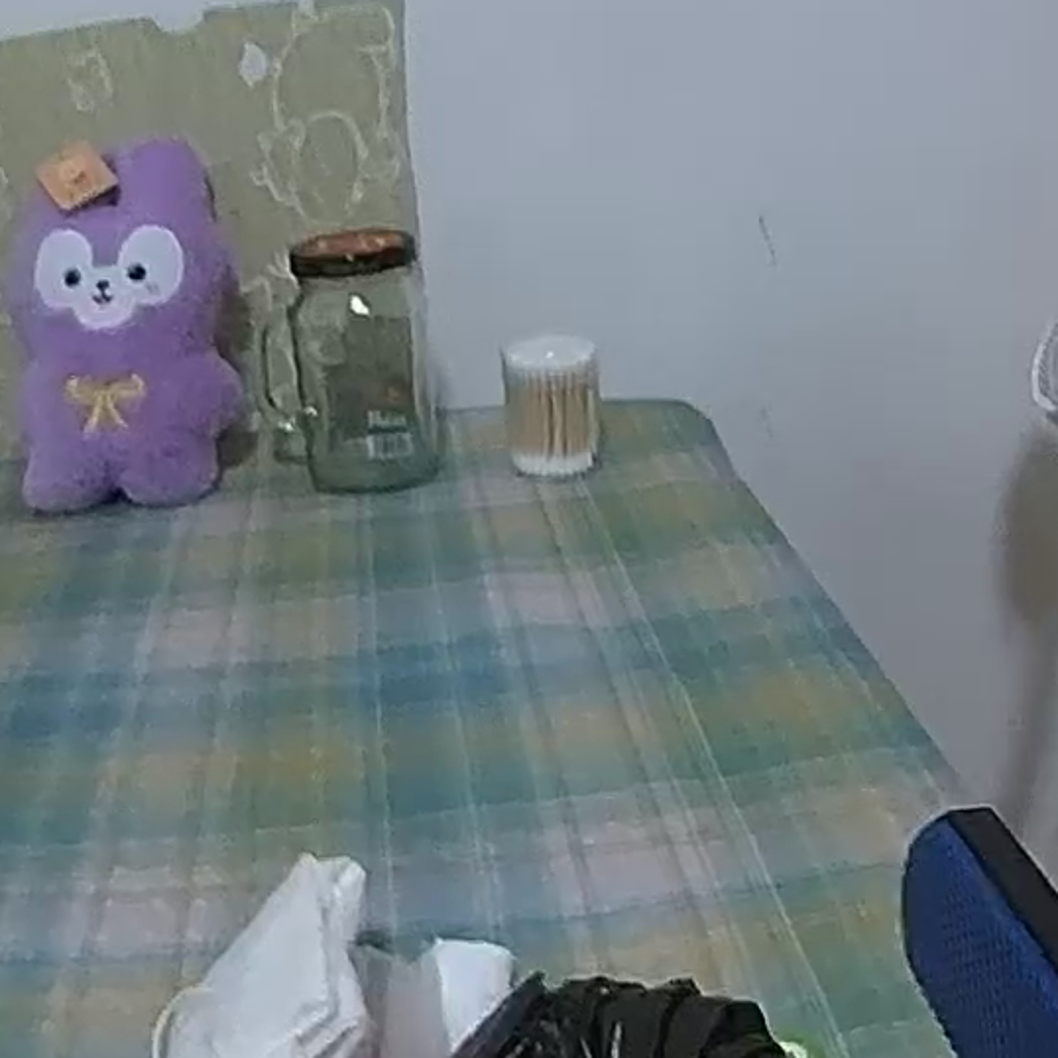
### Which way should the wrist camera pan, left or right, to bring the purple plush toy to the middle of the image?
Left.

### With the camera turning leftward, would whatever is at the centre of the current view leave the shot earlier or later than the purple plush toy?
Earlier.

### Someone sees this photo reflected in a mirror. Which half, right or left, should they look at to find the part of the white cloth at (260, 1039)?
Right.

